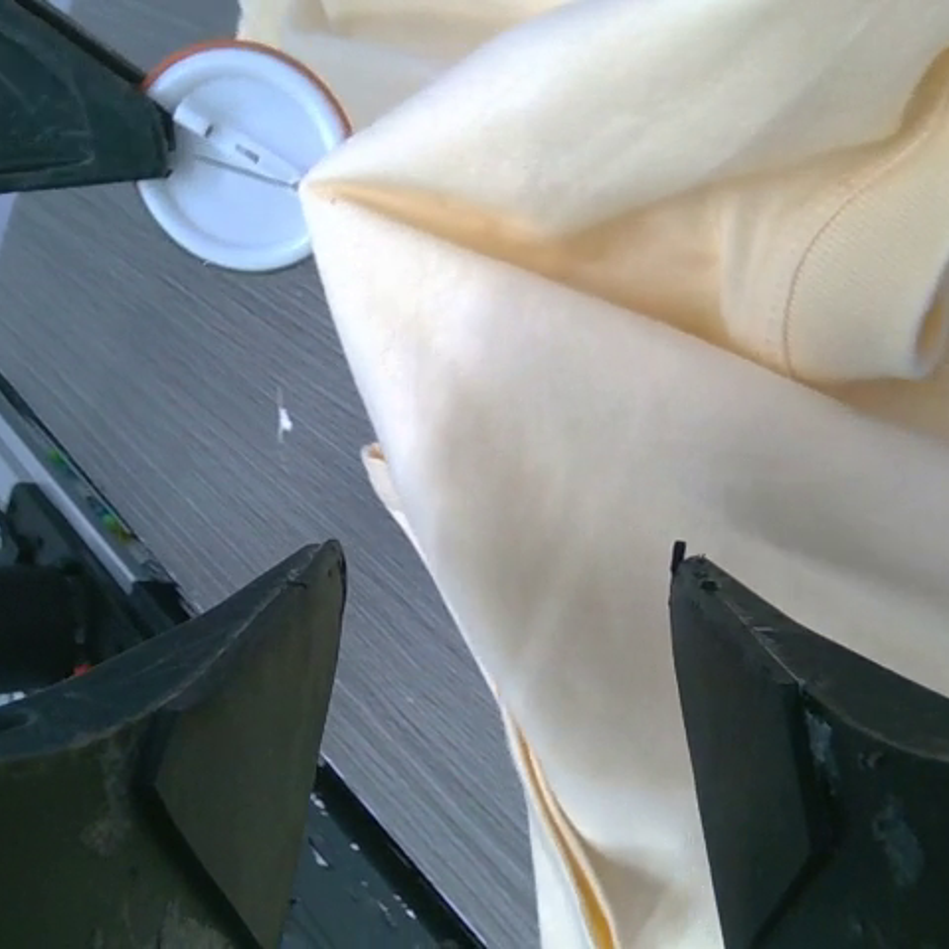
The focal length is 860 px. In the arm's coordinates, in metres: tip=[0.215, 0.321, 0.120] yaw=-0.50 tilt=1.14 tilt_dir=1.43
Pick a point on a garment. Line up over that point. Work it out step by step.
Garment: at (762, 317)
Where the gripper would land: (553, 576)
Offset right in the image ≈ 0.034 m
Offset up in the image ≈ 0.049 m
Image right, in the arm's axes = (cos(yaw), sin(yaw)) = (cos(-0.50), sin(-0.50)) = (0.878, -0.479)
Image up, in the arm's axes = (-sin(yaw), cos(yaw)) = (0.479, 0.878)
Move = offset right · image right + offset up · image up = 0.034 · (0.878, -0.479) + 0.049 · (0.479, 0.878) = (0.053, 0.027) m
New position = tip + move = (0.215, 0.321) + (0.053, 0.027) = (0.268, 0.348) m
Length of the move = √(0.053² + 0.027²) = 0.059 m
Lined up before moving (within 0.02 m)? 0.059 ≥ 0.02, so no
